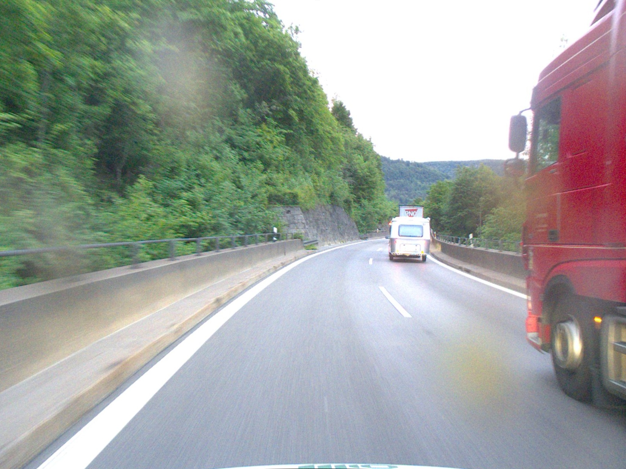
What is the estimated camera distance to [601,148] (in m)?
5.51

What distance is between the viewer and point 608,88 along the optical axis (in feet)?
17.9

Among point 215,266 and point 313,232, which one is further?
point 313,232

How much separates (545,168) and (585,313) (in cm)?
144

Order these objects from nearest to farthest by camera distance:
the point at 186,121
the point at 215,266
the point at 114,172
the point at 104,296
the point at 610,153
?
the point at 610,153, the point at 104,296, the point at 215,266, the point at 114,172, the point at 186,121

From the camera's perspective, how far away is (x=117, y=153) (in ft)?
119

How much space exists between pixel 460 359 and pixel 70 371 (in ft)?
14.9

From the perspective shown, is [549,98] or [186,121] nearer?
[549,98]

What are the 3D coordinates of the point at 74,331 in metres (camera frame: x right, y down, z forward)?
(-2.54, 0.99, 6.74)

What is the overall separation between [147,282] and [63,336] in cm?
330

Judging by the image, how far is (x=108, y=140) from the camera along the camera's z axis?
34.8m

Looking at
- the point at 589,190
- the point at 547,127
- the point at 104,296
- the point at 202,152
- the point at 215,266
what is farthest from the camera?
the point at 202,152

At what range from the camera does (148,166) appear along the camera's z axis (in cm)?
3973

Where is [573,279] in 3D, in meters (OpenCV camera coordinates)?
(2.50, 0.41, 6.05)

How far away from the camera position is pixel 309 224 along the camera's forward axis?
49.0 metres

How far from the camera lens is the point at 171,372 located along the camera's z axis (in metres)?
6.73

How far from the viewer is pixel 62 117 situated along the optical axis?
3202 cm

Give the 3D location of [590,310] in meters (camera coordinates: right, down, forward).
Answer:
(2.64, 0.69, 6.00)

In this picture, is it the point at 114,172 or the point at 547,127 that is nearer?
the point at 547,127

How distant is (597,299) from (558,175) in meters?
1.21

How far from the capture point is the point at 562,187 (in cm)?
636

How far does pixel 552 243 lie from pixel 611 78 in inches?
74.6

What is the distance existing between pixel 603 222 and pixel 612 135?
0.71 metres
